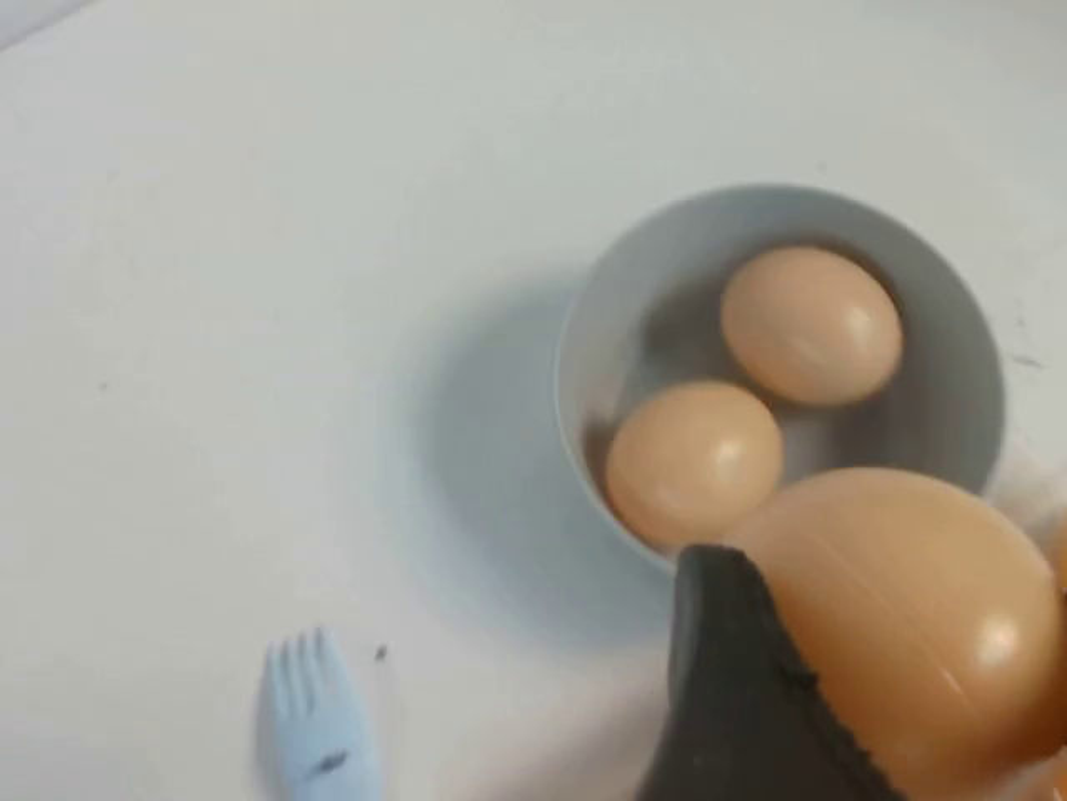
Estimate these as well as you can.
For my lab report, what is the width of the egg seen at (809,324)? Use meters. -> About 0.052 meters across.
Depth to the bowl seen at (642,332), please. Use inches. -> The bowl seen at (642,332) sits about 13.0 inches away.
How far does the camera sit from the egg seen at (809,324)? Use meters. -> Estimated at 0.296 meters.
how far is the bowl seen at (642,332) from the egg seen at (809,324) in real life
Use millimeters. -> About 56 millimeters apart.
